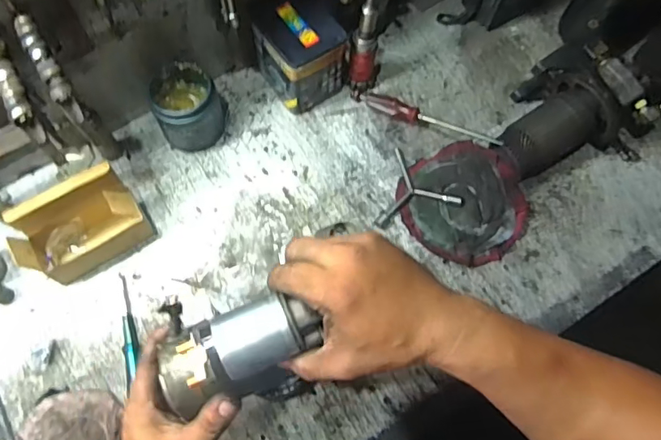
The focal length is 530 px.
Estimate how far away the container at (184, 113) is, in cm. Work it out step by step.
Opposite edges: (188, 62), (188, 152)
Physical size across the view ≈ 12.9 cm
Apparent size = 152 - 62 = 90 px
Depth = focal length · physical size / apparent size = 530 · 12.9 / 90 = 76.0 cm
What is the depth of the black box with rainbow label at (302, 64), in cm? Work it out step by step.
Opposite edges: (299, 0), (299, 114)
Physical size across the view ≈ 16.7 cm
Apparent size = 114 - 0 = 114 px
Depth = focal length · physical size / apparent size = 530 · 16.7 / 114 = 77.6 cm
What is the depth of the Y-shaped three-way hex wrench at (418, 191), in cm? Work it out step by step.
Opposite edges: (395, 152), (464, 205)
Physical size across the view ≈ 12.1 cm
Apparent size = √((464 - 395)² + (205 - 152)²) = 87 px
Depth = focal length · physical size / apparent size = 530 · 12.1 / 87 = 73.7 cm
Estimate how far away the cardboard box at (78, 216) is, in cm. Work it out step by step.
Opposite edges: (14, 262), (136, 199)
Physical size across the view ≈ 17.6 cm
Apparent size = √((136 - 14)² + (262 - 199)²) = 137 px
Depth = focal length · physical size / apparent size = 530 · 17.6 / 137 = 68.1 cm
